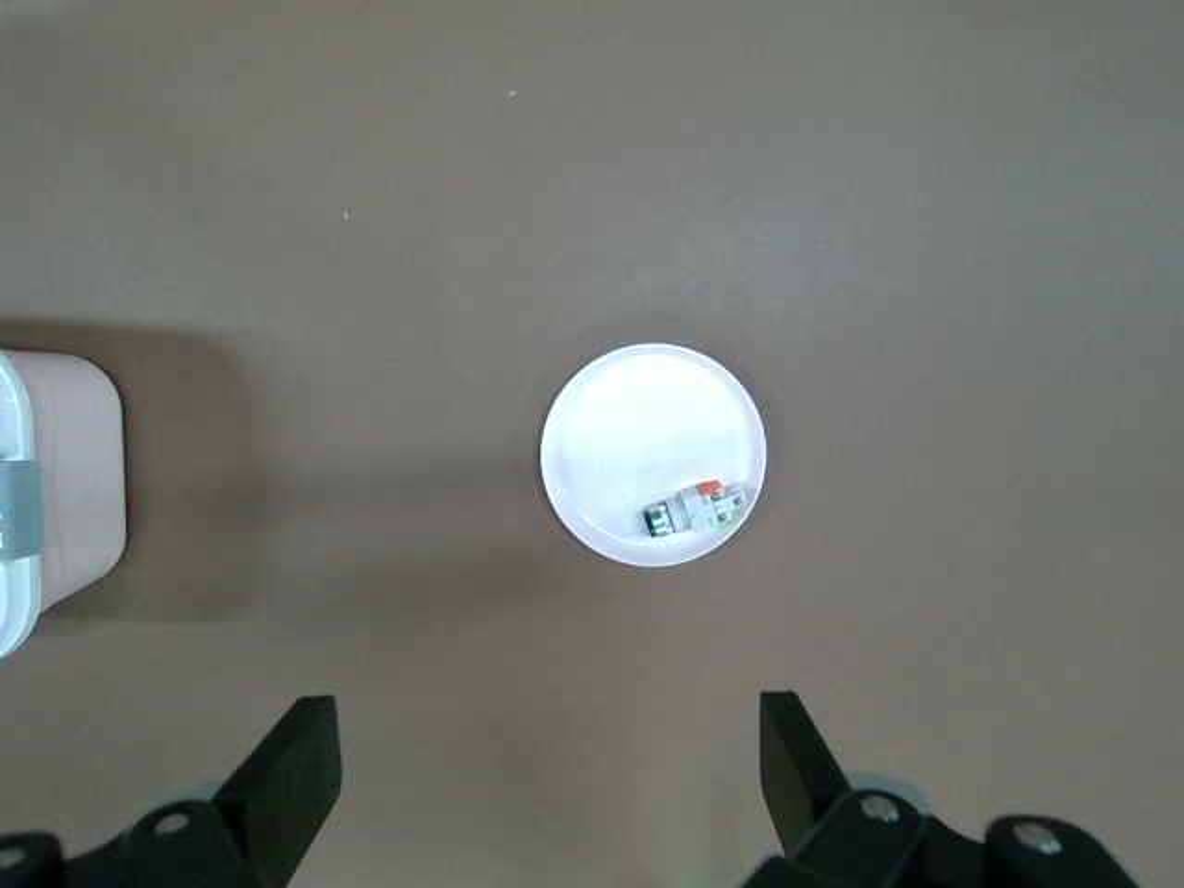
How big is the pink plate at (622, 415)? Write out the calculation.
Physical span ~ 18.6 cm
Edges: (541, 456), (766, 456)
Span in the image = 766 - 541 = 225 px
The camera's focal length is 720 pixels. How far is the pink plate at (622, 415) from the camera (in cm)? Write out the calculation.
Distance from the camera = focal length * physical span / span in the image = 720 * 18.6 / 225 = 59.5 cm
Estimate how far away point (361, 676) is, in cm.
63.5
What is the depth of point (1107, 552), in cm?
60.4
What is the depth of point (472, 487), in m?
0.612
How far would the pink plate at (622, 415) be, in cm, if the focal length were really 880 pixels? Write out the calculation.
Distance from the camera = focal length * physical span / span in the image = 880 * 18.6 / 225 = 72.7 cm
